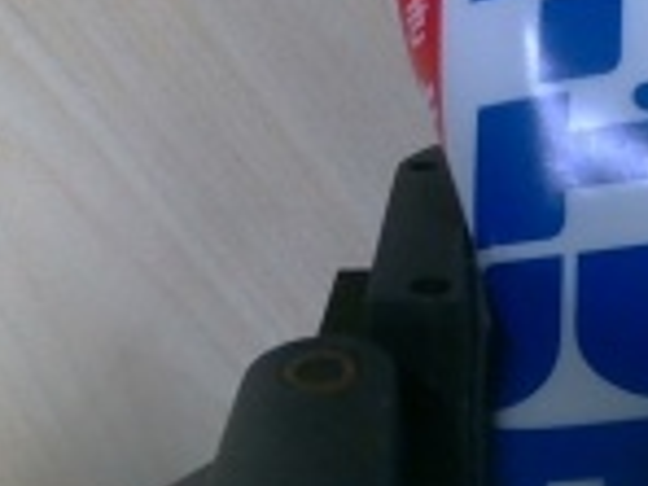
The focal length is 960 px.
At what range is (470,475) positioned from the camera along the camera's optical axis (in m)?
0.077

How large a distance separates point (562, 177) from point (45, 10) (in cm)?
9.2

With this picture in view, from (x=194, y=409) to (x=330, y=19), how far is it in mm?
57

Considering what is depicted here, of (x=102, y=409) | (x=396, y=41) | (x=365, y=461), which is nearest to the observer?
(x=365, y=461)

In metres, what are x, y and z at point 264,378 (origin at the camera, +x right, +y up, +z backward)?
(-0.004, -0.010, -0.071)

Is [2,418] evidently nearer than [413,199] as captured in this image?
No

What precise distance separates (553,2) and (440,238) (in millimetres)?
22

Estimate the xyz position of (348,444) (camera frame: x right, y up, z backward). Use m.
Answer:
(0.002, -0.013, -0.063)

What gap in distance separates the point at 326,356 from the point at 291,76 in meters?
0.064

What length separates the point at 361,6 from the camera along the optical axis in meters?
0.124

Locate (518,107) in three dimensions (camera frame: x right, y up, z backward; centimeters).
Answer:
(1.6, 1.1, -7.4)

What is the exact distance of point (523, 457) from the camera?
0.257 ft

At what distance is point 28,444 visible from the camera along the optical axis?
14.9cm

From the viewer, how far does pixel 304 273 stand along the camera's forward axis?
130 millimetres

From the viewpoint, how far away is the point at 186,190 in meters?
0.135

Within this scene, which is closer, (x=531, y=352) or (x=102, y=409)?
(x=531, y=352)

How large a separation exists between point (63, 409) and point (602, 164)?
0.097 metres

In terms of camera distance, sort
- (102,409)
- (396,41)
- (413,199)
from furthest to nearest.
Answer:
(102,409)
(396,41)
(413,199)

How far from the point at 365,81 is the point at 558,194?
54 millimetres

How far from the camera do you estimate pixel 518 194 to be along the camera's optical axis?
0.250ft

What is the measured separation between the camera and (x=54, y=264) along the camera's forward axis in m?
0.144

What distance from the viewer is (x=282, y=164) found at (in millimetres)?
130

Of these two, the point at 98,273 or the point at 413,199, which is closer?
the point at 413,199
